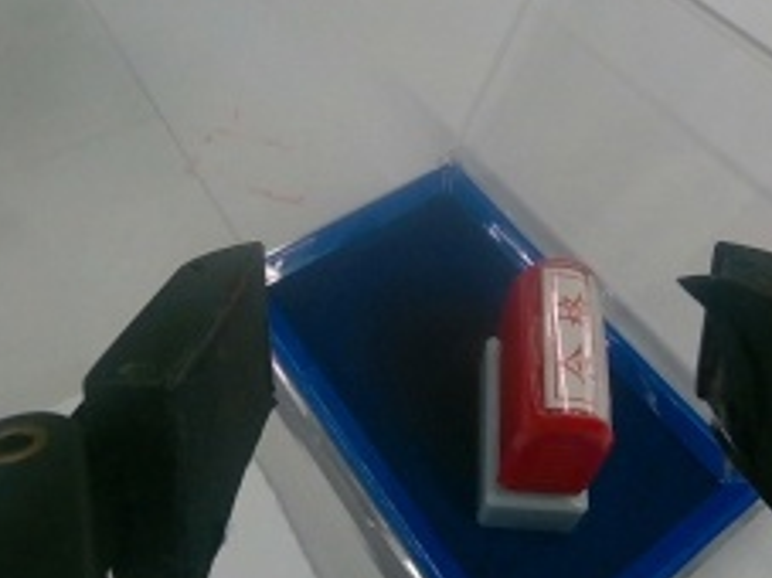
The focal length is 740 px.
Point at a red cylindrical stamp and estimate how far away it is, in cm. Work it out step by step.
Position in the image: (556, 334)
Opposite edges: (553, 491), (559, 260)
Span in the image = sqrt((559 - 553)^2 + (491 - 260)^2) = 231 px
Physical span: about 5.0 cm
Depth = focal length * physical span / span in the image = 740 * 5.0 / 231 = 16.0 cm
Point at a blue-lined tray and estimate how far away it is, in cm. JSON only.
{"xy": [389, 283], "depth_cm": 21.6}
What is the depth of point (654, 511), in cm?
18.1
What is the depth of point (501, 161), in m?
0.266
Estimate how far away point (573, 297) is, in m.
0.154
